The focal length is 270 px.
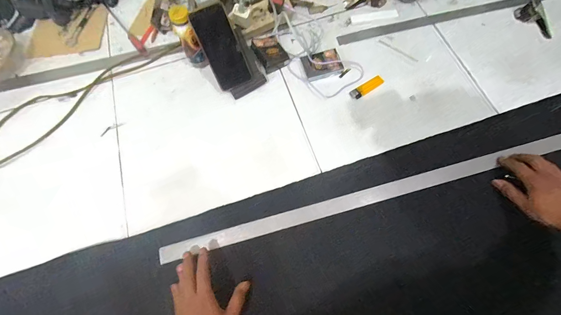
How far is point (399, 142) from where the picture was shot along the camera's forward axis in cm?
56.6

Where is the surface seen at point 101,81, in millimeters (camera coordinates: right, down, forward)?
(-431, -183, 652)

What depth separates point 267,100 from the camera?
618mm

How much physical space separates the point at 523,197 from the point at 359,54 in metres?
0.429

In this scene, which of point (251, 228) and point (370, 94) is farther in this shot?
point (370, 94)

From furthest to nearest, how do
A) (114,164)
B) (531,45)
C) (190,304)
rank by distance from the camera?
(531,45), (114,164), (190,304)

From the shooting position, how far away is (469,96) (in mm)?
576

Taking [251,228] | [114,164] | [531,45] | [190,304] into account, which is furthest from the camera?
[531,45]

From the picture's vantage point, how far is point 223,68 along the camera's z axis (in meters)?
0.587

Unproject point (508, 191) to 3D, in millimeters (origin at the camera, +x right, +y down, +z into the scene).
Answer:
(407, 60, 484)

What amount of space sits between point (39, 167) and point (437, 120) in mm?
859

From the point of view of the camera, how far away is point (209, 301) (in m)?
0.416

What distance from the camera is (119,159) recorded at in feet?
1.912

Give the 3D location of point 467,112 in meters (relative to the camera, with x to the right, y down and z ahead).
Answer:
(0.395, -0.096, 0.572)

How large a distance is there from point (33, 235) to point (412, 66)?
868 millimetres

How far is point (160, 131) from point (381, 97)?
504 millimetres

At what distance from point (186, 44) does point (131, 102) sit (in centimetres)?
19.1

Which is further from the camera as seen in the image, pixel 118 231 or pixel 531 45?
pixel 531 45

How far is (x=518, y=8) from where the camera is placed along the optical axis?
63.0 cm

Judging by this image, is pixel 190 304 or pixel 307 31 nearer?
pixel 190 304

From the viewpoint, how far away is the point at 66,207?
0.552 meters

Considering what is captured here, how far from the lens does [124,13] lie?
73.5cm

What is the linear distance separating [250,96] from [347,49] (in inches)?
10.46
